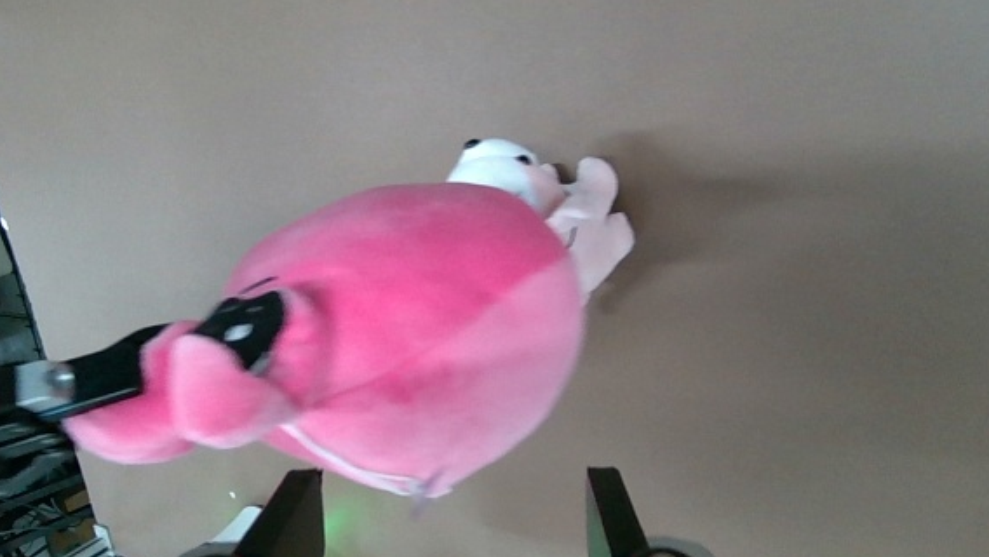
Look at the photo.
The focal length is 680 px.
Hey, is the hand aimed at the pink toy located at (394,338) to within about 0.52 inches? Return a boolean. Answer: false
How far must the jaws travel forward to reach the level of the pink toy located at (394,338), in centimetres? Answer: About 9.3 centimetres.
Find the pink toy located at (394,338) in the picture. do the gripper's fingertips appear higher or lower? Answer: Lower.
